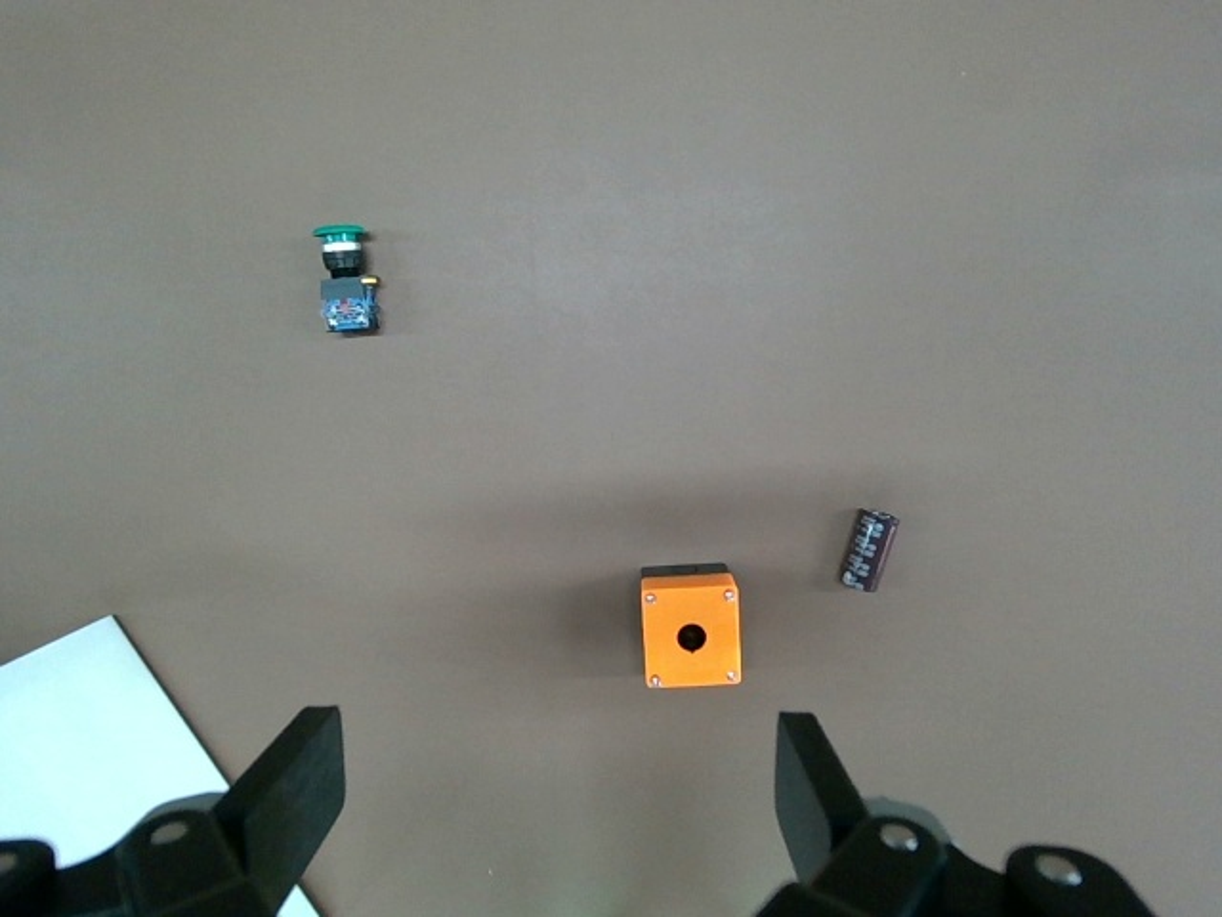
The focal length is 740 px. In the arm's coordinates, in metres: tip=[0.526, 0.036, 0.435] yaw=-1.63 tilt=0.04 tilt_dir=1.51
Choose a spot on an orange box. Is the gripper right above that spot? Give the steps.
Orange box: pixel (690, 602)
Where the gripper would land: (617, 472)
Error right in the picture ≈ 0.055 m
Error up in the picture ≈ -0.092 m
Picture right, in the arm's axes = (cos(yaw), sin(yaw)) = (cos(-1.63), sin(-1.63)) = (-0.059, -0.998)
Picture up, in the arm's axes = (-sin(yaw), cos(yaw)) = (0.998, -0.059)
Move = error right × picture right + error up × picture up = 0.055 × (-0.059, -0.998) + (-0.092) × (0.998, -0.059) = (-0.095, -0.049) m
Target = tip + move = (0.526, 0.036) + (-0.095, -0.049) = (0.431, -0.013) m
Distance to move = √((-0.095)² + (-0.049)²) = 0.107 m
Lined up (within 0.02 m)? 0.107 ≥ 0.02, so no
